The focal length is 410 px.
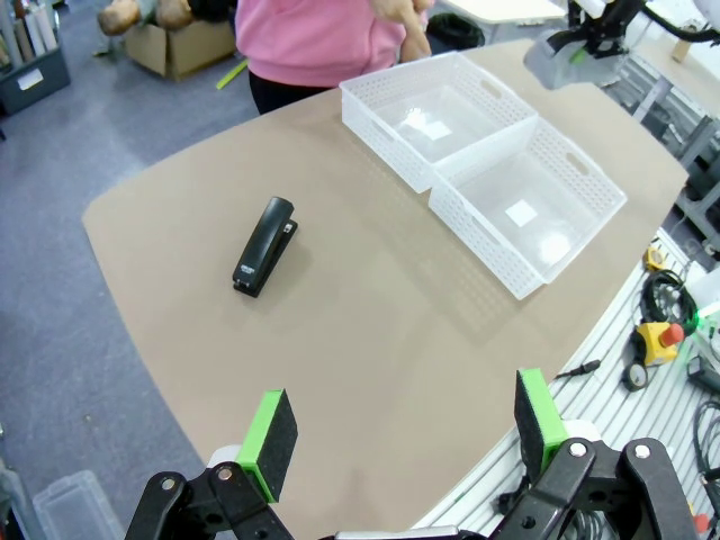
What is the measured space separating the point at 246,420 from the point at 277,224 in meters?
0.225

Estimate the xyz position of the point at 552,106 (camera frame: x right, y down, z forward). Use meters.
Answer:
(0.434, -0.386, 0.802)

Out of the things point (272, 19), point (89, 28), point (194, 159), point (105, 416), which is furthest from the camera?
point (89, 28)

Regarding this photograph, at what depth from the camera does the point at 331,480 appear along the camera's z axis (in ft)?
1.284

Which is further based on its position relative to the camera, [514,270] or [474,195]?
[474,195]

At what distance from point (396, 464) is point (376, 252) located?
0.876 ft

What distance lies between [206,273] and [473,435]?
375 mm

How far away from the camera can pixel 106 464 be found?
1.067 m

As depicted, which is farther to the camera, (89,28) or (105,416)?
(89,28)

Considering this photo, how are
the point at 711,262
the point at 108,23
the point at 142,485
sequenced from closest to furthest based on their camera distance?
the point at 142,485 < the point at 108,23 < the point at 711,262

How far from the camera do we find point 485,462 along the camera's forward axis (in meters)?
0.546

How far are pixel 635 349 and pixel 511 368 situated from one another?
0.412 m

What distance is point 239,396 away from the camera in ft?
1.379

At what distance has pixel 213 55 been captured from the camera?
80.15 inches

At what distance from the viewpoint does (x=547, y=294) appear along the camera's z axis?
54.7 cm

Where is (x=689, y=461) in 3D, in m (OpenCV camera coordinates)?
(0.665, 0.376, 0.570)

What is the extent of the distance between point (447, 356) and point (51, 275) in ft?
5.431

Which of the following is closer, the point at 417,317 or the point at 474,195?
the point at 417,317

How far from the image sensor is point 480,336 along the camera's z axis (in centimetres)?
49.9

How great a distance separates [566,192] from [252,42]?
675mm

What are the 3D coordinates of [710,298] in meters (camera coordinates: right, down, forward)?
(0.784, 0.050, 0.675)

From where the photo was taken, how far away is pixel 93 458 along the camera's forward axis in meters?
1.065

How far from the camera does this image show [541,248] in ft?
1.914
